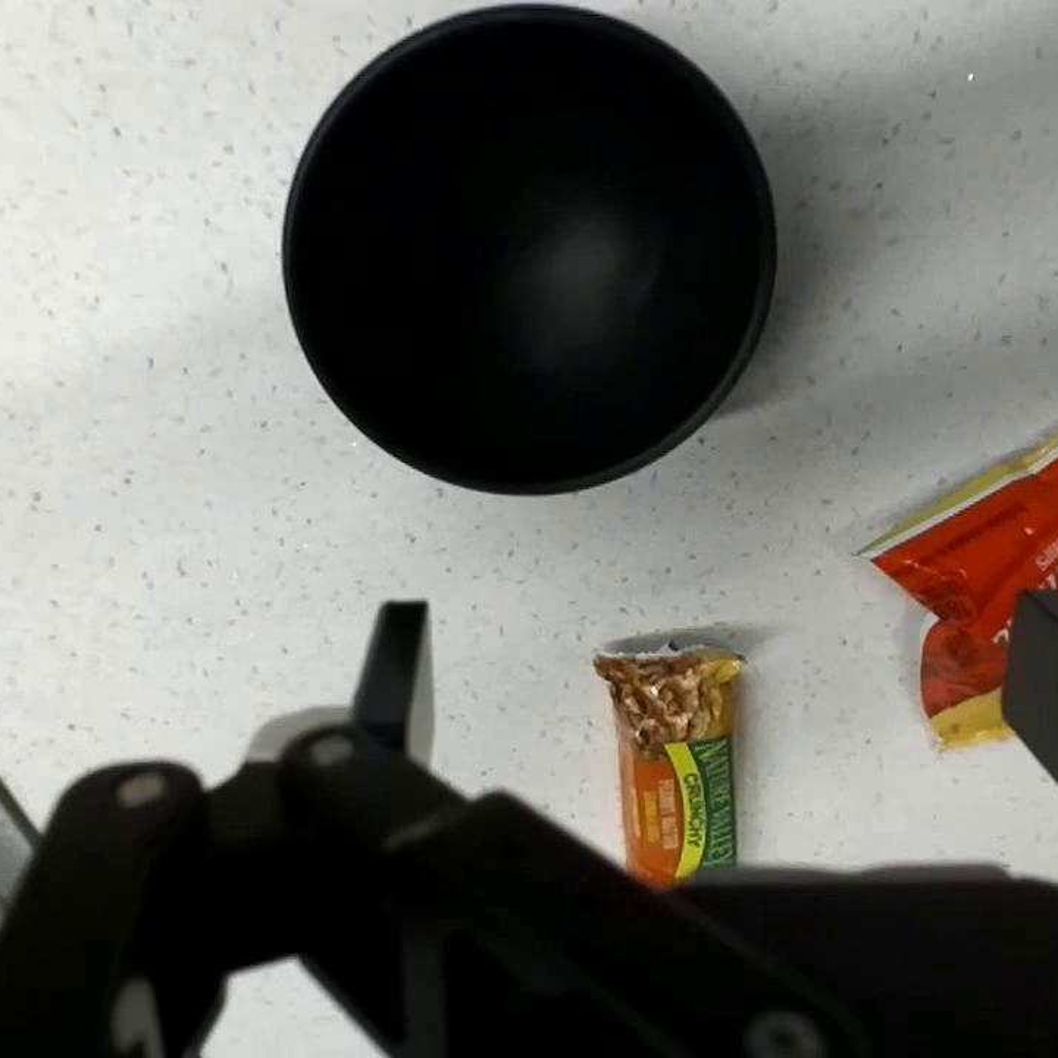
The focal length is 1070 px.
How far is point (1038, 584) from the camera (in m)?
0.33
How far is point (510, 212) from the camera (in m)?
0.31
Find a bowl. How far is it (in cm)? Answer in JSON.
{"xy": [531, 247], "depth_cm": 31.9}
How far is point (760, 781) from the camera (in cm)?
42.0
